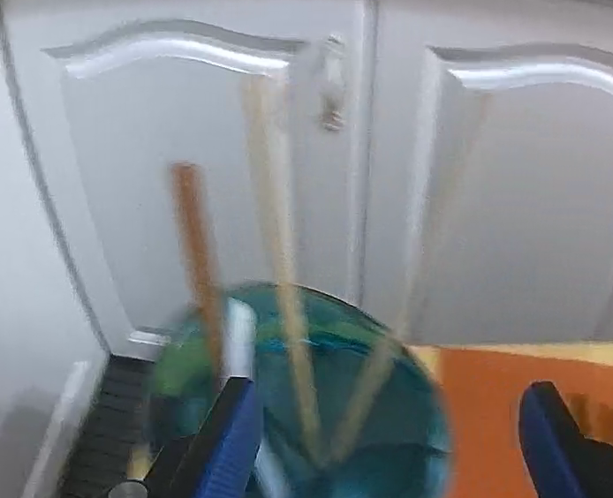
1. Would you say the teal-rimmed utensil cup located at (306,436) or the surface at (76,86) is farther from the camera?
The surface at (76,86) is the more distant one.
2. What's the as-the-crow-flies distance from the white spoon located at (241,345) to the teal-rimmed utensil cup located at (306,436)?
Around 2.3 in.
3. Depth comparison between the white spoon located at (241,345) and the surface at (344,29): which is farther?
That's the surface at (344,29).
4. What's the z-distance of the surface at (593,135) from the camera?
It's about 21.5 in away.
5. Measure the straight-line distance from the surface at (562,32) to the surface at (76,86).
Roughly 21.9 in.
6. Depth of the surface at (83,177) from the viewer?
About 27.5 in from the camera.
